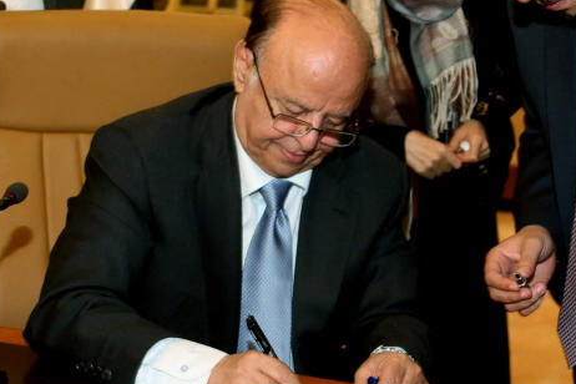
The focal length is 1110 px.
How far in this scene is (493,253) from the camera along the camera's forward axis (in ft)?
6.14

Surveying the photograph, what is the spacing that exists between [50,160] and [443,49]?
946 millimetres

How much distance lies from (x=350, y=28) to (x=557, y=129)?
405 mm

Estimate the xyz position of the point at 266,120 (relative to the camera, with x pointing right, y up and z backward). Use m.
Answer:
(-0.04, 0.12, -1.84)

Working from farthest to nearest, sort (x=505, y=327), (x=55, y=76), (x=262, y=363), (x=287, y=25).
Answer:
1. (x=505, y=327)
2. (x=55, y=76)
3. (x=287, y=25)
4. (x=262, y=363)

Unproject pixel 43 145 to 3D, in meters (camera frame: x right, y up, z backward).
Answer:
(-0.49, 0.09, -2.20)

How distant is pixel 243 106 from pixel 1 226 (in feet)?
2.01

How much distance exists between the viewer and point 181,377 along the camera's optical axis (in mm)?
1606

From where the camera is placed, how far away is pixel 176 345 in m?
1.64

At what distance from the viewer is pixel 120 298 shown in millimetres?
1803

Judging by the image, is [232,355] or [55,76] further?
[55,76]

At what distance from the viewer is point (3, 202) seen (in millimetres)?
1670

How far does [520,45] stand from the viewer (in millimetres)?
1990

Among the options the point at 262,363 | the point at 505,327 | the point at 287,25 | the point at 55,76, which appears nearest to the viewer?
the point at 262,363

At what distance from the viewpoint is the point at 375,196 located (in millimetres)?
1963

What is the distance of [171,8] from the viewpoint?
23.8ft

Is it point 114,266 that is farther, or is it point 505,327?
point 505,327

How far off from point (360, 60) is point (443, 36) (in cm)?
77

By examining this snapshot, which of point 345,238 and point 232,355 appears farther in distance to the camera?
point 345,238

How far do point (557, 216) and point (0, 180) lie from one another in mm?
1073

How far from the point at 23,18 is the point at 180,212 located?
580 millimetres

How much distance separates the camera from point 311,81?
5.95 feet

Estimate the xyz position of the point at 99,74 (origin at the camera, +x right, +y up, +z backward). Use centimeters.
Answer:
(-38, 23, -219)
